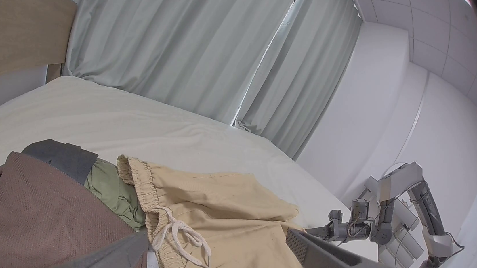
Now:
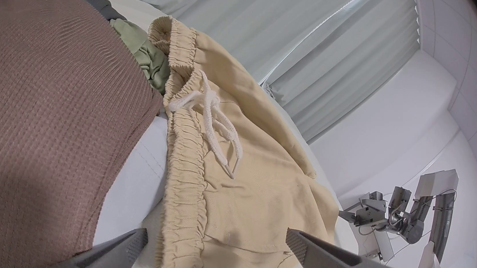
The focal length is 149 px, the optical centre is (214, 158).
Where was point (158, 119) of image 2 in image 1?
[149, 254]
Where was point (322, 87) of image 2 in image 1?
[288, 104]
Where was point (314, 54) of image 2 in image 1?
[270, 79]
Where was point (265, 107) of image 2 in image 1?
[221, 205]
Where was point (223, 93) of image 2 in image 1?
[188, 204]
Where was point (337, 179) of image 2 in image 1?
[335, 178]
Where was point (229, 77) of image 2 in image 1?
[186, 198]
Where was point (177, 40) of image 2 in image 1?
[141, 190]
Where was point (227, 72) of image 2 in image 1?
[183, 195]
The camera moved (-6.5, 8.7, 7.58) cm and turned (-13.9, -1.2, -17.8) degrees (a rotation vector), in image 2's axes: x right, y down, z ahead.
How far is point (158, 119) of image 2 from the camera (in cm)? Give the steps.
Same point in image 1: (149, 254)
Lens distortion: too large to triangulate
Depth by eye ≈ 11.5 cm
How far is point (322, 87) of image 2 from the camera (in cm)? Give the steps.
Same point in image 1: (288, 104)
Lens distortion: too large to triangulate
Depth by eye ≈ 128.8 cm
